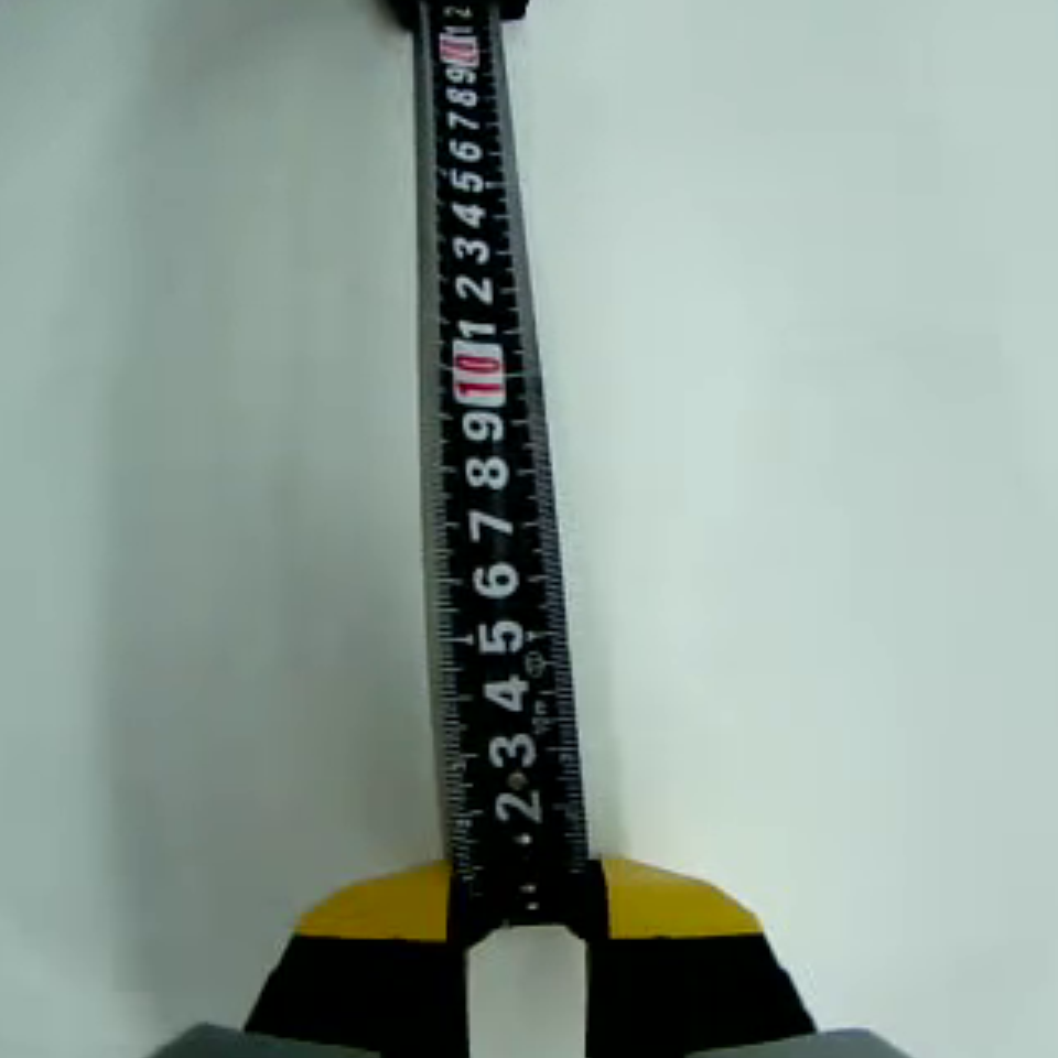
Prompt: Give your best guess for how wide the tape measure at 500,629 is. Answer in a sentence.
Response: For the tape measure at 500,629, the width is 22 millimeters.

Prompt: How far back from the lens is the tape measure at 500,629? Answer in a sentence.
Response: The tape measure at 500,629 has a depth from the camera of 117 millimeters.

